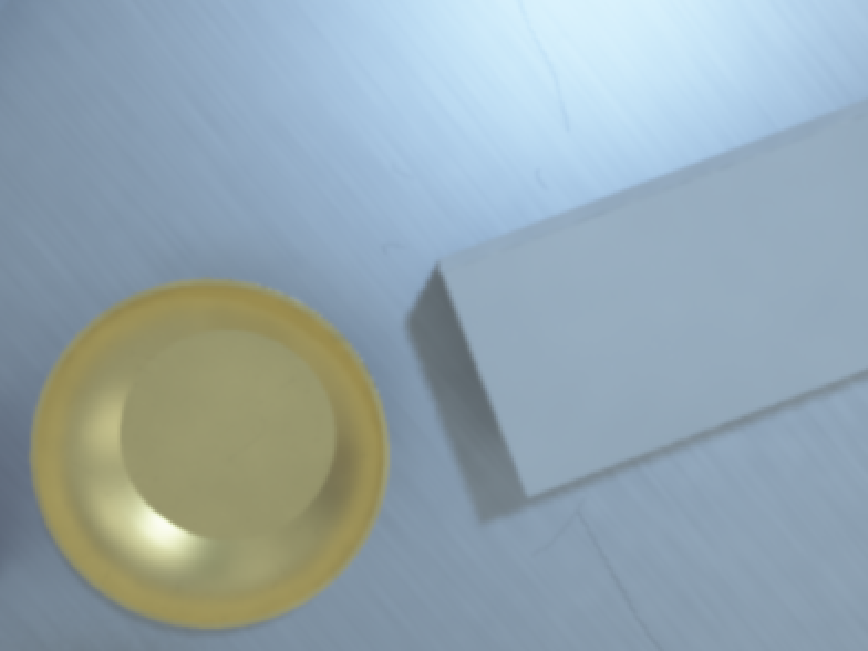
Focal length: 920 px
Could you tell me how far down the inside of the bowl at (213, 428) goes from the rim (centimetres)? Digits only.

2.2

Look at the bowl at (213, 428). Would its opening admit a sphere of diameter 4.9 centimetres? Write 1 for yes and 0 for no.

1

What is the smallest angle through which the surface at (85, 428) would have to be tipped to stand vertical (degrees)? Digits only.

49

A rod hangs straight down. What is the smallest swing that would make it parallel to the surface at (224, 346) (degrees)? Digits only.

90

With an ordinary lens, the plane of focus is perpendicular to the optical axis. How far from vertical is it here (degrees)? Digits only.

82

